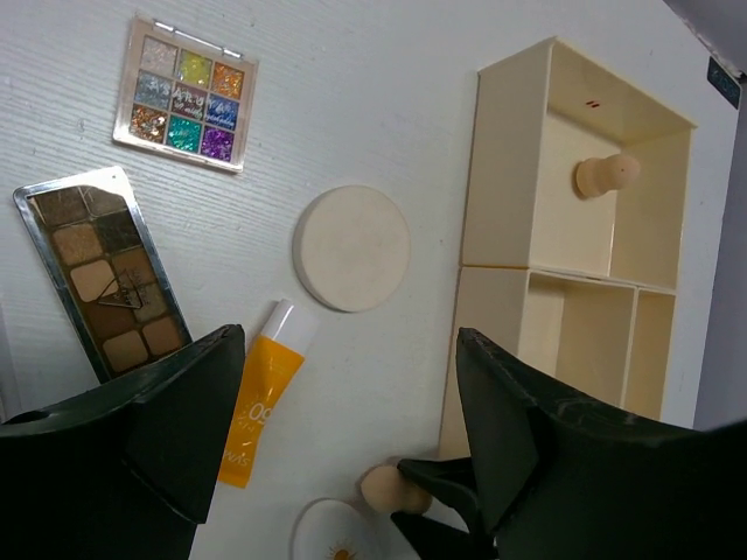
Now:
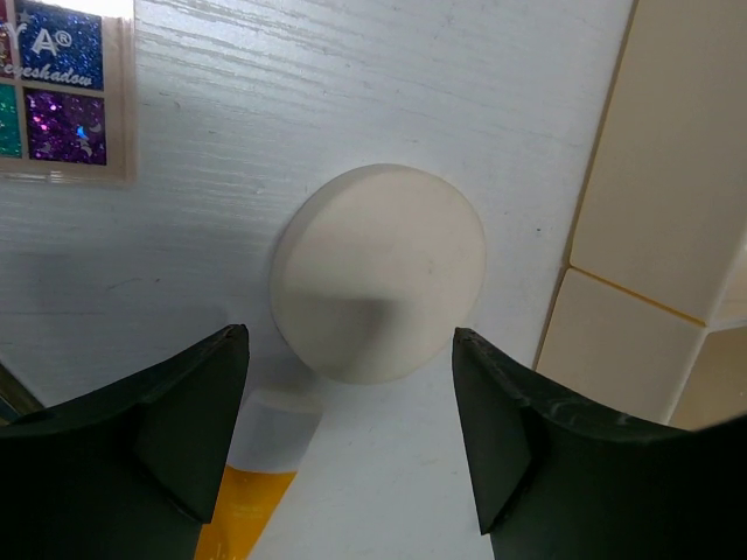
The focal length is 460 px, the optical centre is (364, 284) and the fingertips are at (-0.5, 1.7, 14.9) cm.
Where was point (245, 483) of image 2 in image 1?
[277, 350]
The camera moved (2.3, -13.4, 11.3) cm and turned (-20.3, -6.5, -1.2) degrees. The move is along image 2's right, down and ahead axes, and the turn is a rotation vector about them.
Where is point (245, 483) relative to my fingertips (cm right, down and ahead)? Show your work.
Match in image 1: (277, 350)
Lens distortion: small
With the camera's turn undone = (277, 350) rotated by (20.3, 6.5, 1.2) degrees = (330, 184)
Disparity in y = 184 − 483 = -299 px
Pixels from centre = 184 − 284 = -100 px
Depth = (focal length × move down − pixels from centre × move ahead) / disparity = (460 × (-13.4) − (-100) × 11.3) / (-299) = (-6164 − (-1130)) / (-299) = -5034 / (-299) = 16.8 cm
Right of the camera = (x − centre x) × depth / focal length = (245 − 364) × 16.8 / 460 = -4.3 cm
Down from the camera = (y − centre y) × depth / focal length = (483 − 284) × 16.8 / 460 = 7.3 cm
Offset = (right, down, depth) − fingertips = (-4.3, 7.3, 16.8) − (-0.5, 1.7, 14.9) = (-3.8, 5.6, 1.9) cm
Between the fingers? no
